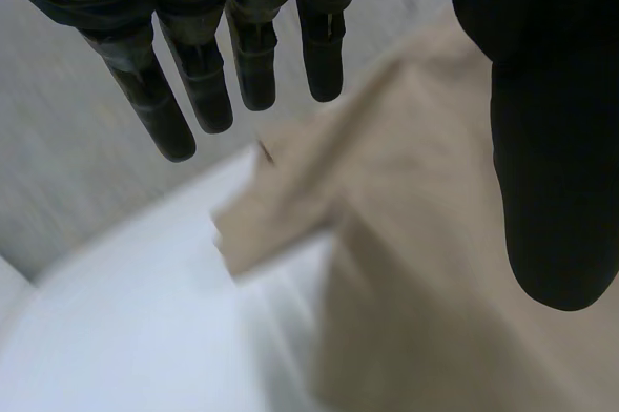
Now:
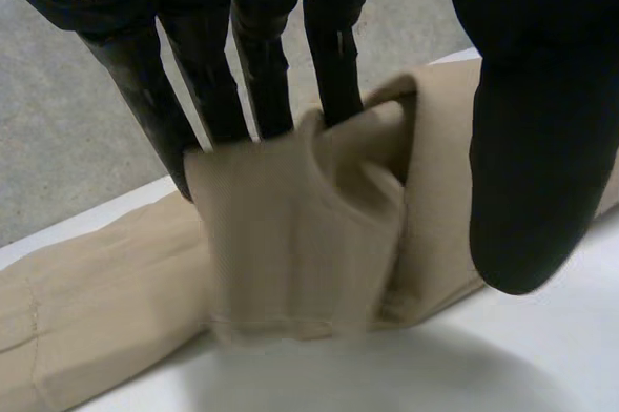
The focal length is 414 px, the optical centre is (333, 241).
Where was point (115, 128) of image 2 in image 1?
[281, 64]
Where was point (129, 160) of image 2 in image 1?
[293, 92]
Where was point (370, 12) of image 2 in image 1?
out of view
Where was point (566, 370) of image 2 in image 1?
out of view
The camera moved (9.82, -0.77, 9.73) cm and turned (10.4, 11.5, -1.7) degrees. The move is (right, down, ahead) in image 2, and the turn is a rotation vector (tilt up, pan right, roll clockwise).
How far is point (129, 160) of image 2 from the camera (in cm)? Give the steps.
In image 1: (293, 92)
Lens distortion: small
Without the rotation = (293, 92) rotated by (-10.4, -11.5, 1.7) degrees = (214, 166)
Disparity in x = 214 - 129 = 85 px
Pixels from centre = 214 - 333 = -119 px
Depth = (focal length · move right - pixels from centre · move ahead) / disparity = (414 · 9.82 - (-119) · 9.73) / 85 = (4065.48 - (-1157.87)) / 85 = 5223.35 / 85 = 61.5 cm
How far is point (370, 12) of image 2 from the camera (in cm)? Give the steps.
In image 1: out of view, so can't triangulate
Estimated depth ≈ 75.1 cm
